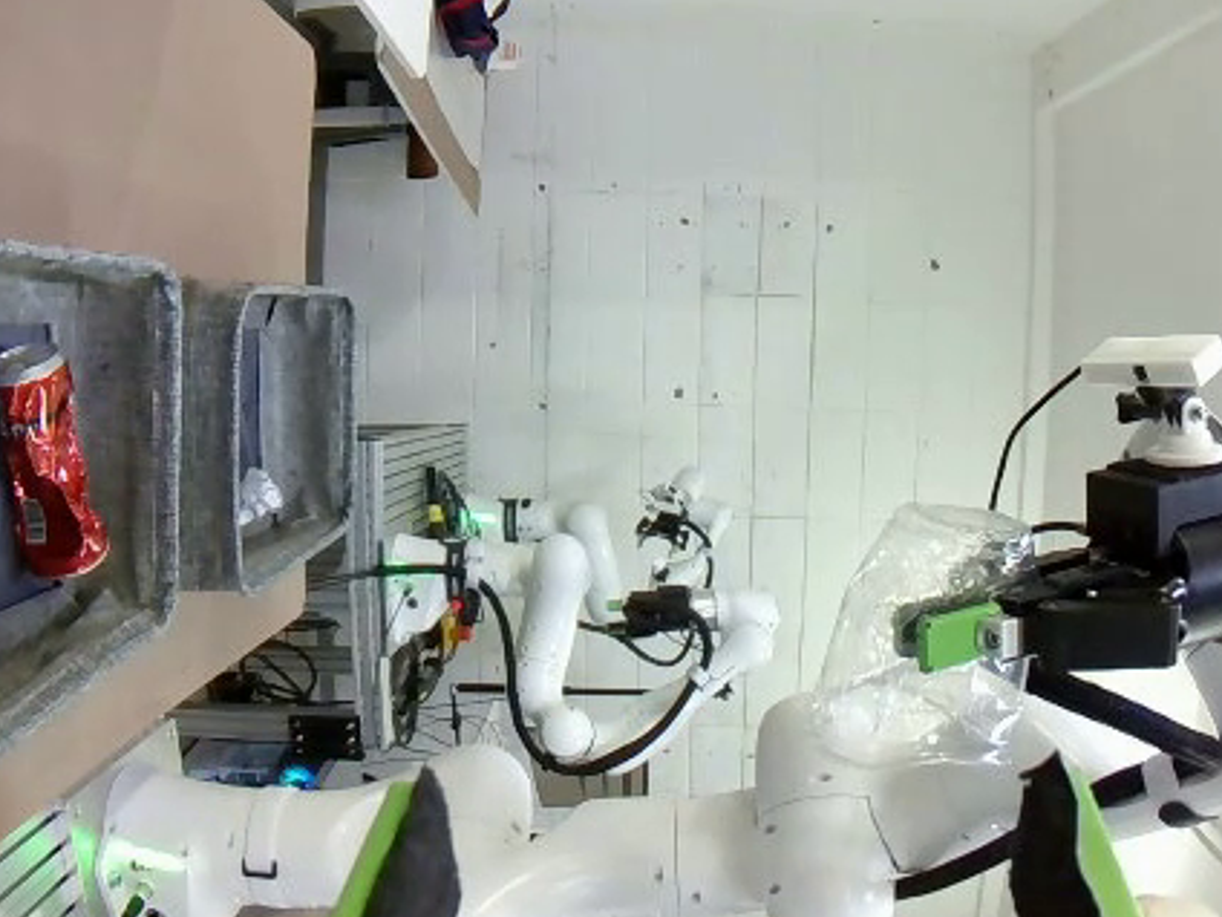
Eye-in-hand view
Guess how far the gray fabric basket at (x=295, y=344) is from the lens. 0.923 m.
